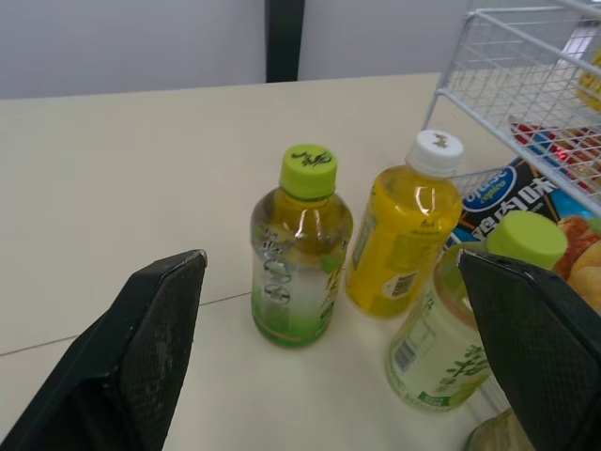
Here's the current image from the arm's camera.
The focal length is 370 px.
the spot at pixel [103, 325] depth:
63 mm
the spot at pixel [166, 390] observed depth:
72 mm
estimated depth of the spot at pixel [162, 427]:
71 mm
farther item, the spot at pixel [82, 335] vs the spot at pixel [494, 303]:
The spot at pixel [494, 303]
